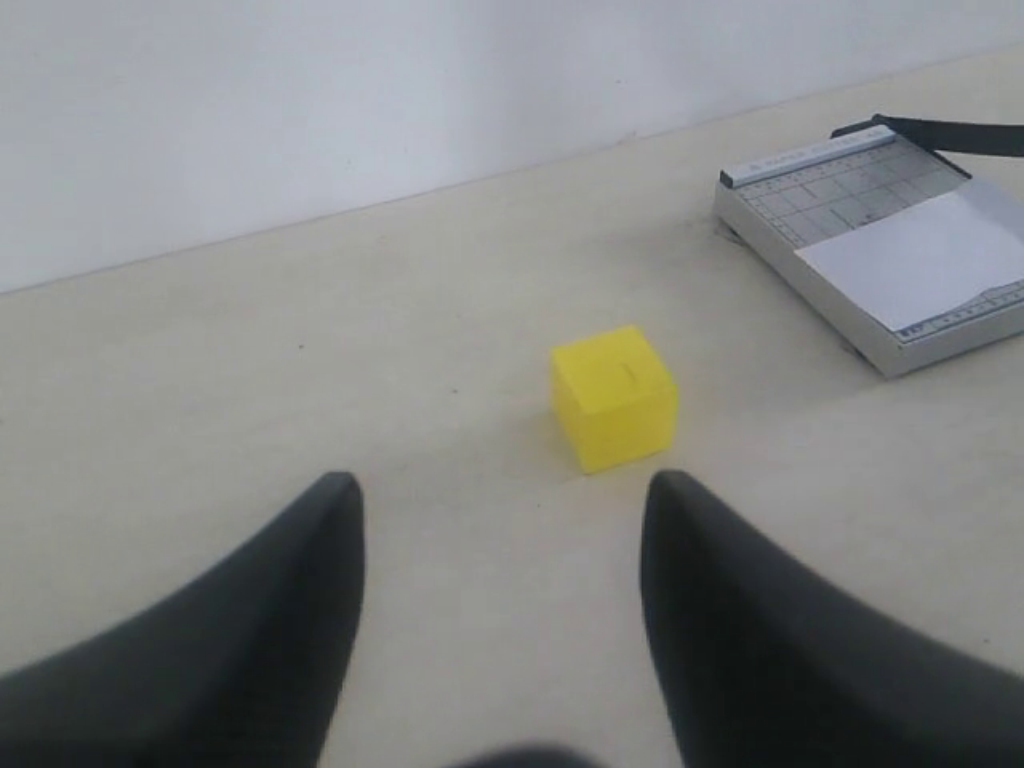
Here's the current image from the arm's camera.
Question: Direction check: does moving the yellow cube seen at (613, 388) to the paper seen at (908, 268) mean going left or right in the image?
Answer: right

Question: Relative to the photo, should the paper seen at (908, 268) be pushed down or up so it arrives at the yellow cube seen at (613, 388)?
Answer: down

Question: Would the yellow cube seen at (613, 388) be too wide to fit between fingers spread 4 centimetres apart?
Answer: yes

